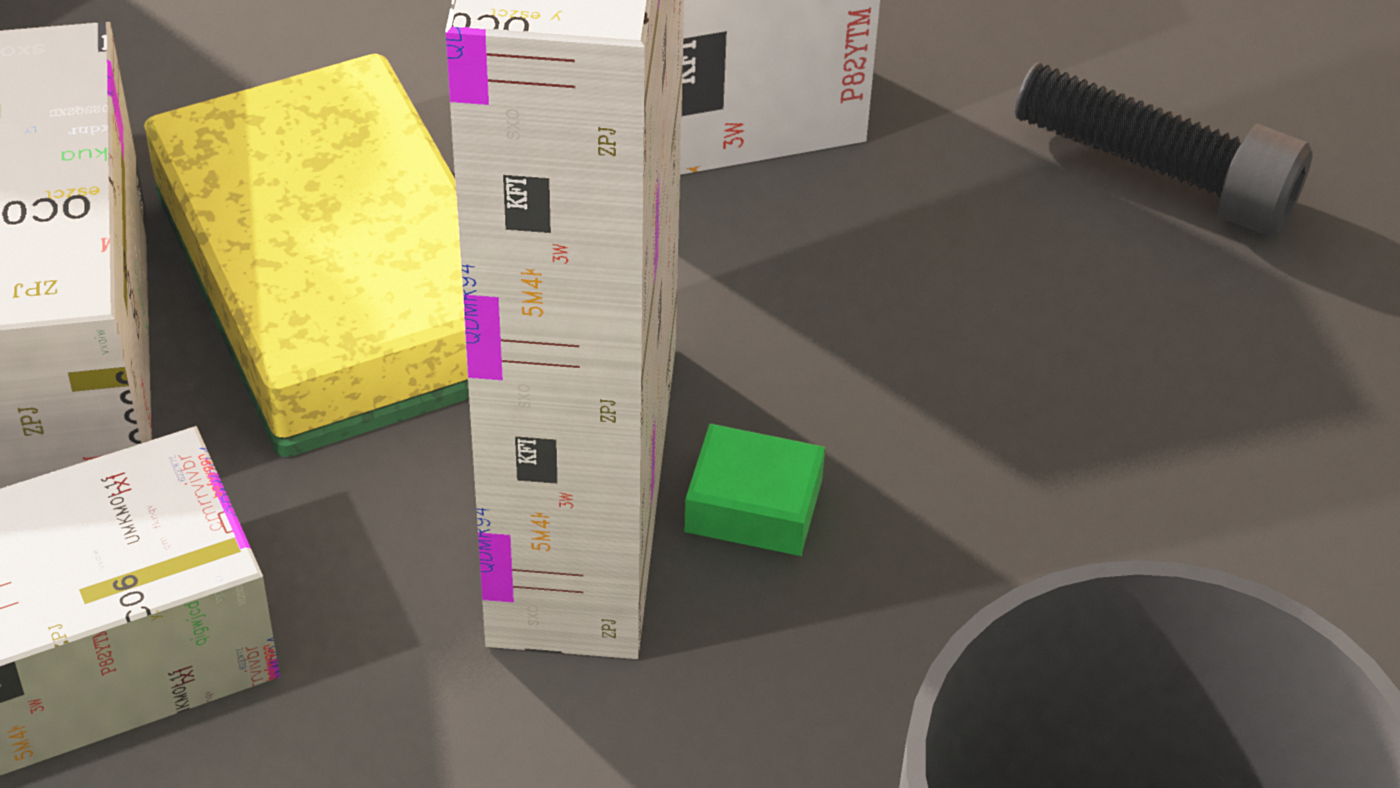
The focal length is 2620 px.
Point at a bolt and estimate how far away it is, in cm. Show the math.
Position in the image: (1175, 146)
Opposite edges: (1020, 88), (1300, 193)
Size in the image = √((1300 - 1020)² + (193 - 88)²) = 299 px
Real size ≈ 7.4 cm
Distance from the camera = focal length × real size / size in the image = 2620 × 7.4 / 299 = 64.8 cm
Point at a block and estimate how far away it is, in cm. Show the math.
Position in the image: (754, 489)
Opposite edges: (693, 476), (815, 501)
Size in the image = √((815 - 693)² + (501 - 476)²) = 125 px
Real size ≈ 2.7 cm
Distance from the camera = focal length × real size / size in the image = 2620 × 2.7 / 125 = 56.6 cm
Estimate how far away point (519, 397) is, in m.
0.499
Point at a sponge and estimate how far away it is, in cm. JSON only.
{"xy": [321, 248], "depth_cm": 60.3}
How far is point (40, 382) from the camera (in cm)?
55.3
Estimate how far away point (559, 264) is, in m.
0.471
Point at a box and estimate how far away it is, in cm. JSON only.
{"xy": [567, 303], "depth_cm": 47.8}
